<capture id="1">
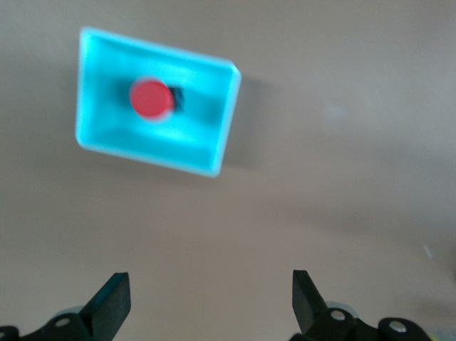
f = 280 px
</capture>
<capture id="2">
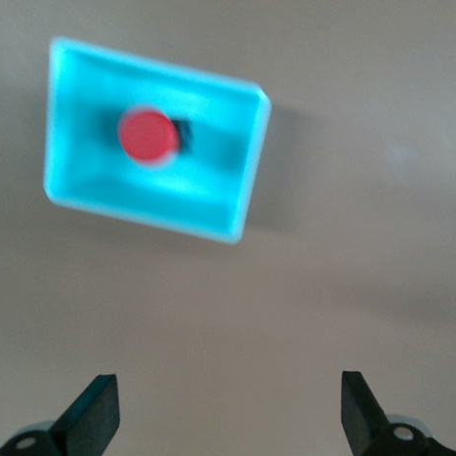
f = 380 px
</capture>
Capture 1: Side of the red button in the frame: left.
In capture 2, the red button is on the left.
